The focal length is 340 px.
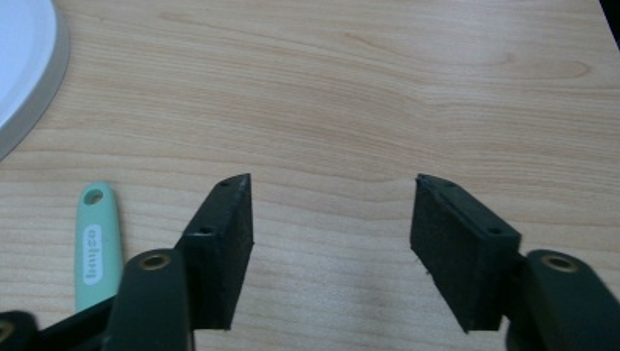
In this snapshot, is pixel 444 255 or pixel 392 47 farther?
pixel 392 47

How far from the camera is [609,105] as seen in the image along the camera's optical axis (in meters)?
0.187

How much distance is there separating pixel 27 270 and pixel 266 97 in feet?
0.430

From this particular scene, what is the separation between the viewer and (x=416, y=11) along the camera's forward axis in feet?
0.721

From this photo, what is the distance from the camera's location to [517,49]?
20.6 centimetres

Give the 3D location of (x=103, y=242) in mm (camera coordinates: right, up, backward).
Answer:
(-82, -27, -132)

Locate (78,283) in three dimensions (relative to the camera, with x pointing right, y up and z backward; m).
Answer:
(-0.087, -0.041, -0.126)

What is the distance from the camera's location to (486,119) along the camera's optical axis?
17.9 centimetres

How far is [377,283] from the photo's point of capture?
0.138m

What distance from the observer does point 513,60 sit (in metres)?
0.201

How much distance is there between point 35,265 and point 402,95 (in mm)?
188

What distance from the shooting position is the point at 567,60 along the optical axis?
7.97 inches

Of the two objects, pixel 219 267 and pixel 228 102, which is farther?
pixel 228 102

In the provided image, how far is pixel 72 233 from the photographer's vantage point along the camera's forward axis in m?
0.143

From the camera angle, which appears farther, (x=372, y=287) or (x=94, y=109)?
(x=94, y=109)

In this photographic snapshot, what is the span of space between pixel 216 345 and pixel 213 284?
0.069m

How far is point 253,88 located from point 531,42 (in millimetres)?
171

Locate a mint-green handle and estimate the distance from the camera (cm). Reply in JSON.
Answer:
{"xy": [97, 244], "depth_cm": 13.2}
